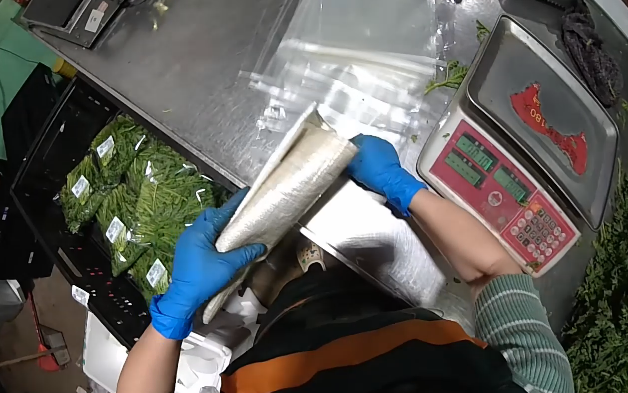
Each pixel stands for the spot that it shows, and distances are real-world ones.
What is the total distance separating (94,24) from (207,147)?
20.45 inches

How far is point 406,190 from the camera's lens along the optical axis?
39.1 cm

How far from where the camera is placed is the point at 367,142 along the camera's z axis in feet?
1.436

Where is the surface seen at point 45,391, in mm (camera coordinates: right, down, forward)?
(-1774, 1394, 1152)

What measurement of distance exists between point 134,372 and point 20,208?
63.3cm

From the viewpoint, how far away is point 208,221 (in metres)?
0.314

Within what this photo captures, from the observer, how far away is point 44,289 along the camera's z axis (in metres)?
1.366

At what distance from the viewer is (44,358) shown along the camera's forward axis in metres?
1.184

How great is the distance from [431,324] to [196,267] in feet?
0.782

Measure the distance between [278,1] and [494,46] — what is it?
43.0cm

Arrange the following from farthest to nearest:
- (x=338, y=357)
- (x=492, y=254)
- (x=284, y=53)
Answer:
(x=284, y=53) → (x=492, y=254) → (x=338, y=357)

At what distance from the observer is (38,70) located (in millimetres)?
950

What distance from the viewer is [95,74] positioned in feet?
1.884

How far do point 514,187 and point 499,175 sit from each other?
0.034 meters

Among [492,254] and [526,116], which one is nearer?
[492,254]

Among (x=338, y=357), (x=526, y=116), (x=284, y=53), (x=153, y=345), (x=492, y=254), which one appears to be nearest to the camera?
(x=338, y=357)

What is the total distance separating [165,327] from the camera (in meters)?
0.281

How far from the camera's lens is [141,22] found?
58.4 cm

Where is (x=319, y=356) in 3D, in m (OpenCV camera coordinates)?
(0.009, 0.139, 0.243)

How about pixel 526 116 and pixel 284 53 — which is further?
pixel 284 53

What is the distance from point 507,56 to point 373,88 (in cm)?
25.6

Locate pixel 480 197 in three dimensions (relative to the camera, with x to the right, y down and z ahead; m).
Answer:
(0.271, 0.001, 0.441)
